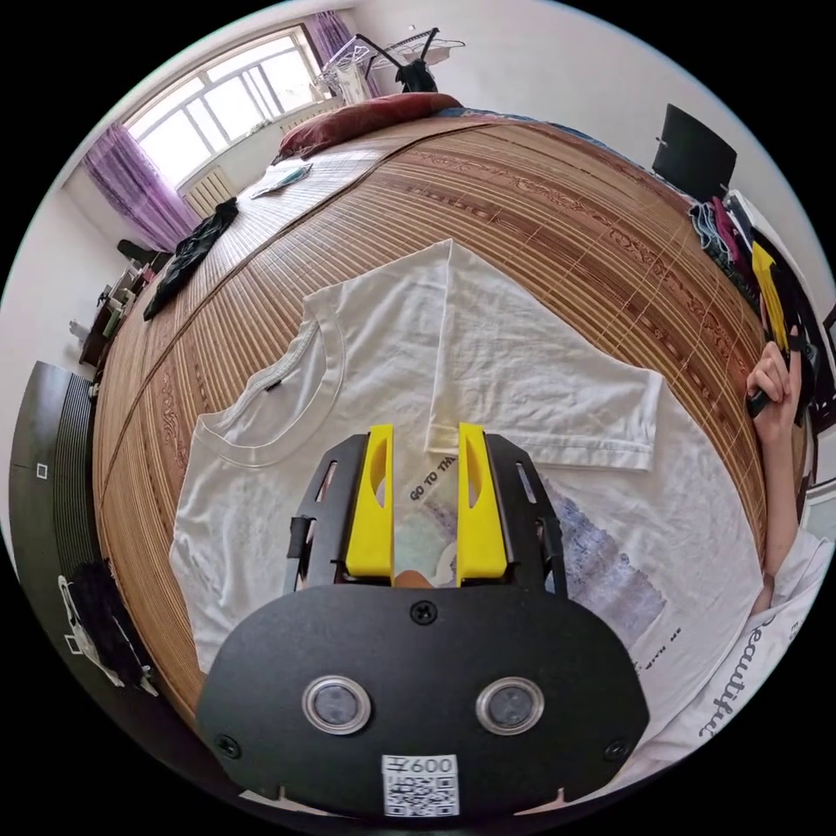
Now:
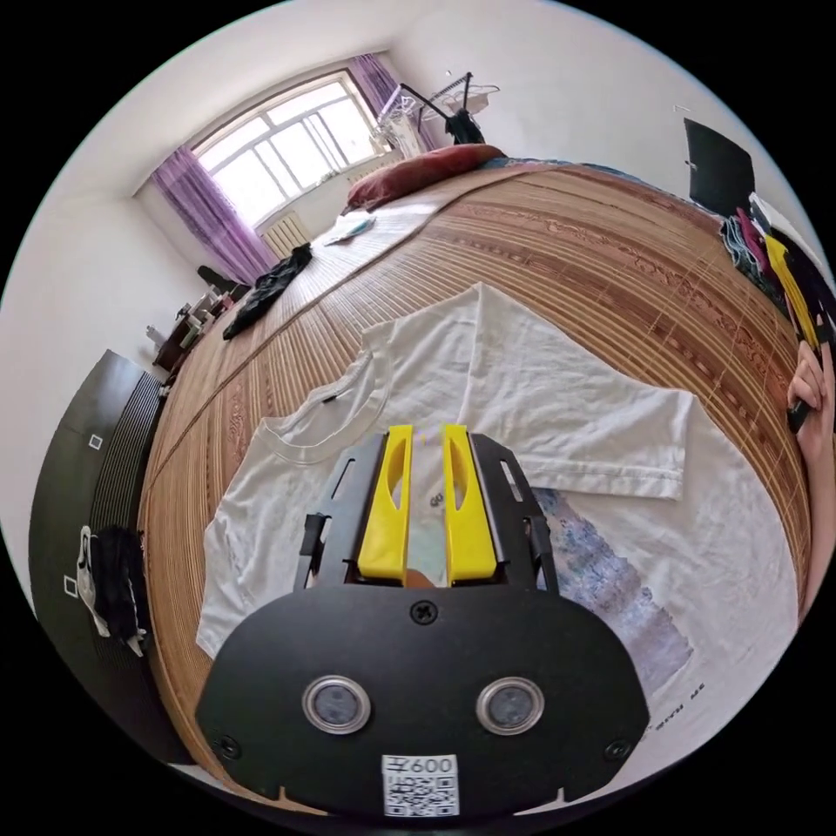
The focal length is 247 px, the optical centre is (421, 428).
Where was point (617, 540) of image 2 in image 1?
[596, 513]
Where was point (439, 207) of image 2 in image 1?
[387, 154]
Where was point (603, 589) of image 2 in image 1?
[587, 559]
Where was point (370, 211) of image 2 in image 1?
[305, 158]
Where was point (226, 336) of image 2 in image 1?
[148, 316]
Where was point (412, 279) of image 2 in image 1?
[358, 232]
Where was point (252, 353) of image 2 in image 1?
[176, 332]
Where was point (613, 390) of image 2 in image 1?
[591, 364]
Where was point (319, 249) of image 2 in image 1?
[245, 203]
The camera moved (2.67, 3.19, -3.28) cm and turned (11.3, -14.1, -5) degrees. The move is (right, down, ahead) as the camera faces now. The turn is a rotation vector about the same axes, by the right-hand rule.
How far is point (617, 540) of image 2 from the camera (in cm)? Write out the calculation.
In image 1: (596, 513)
Lens distortion: too large to triangulate
Depth ≈ 15.1 cm
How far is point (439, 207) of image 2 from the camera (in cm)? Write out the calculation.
In image 1: (387, 154)
Lens distortion: too large to triangulate
Depth ≈ 48.5 cm
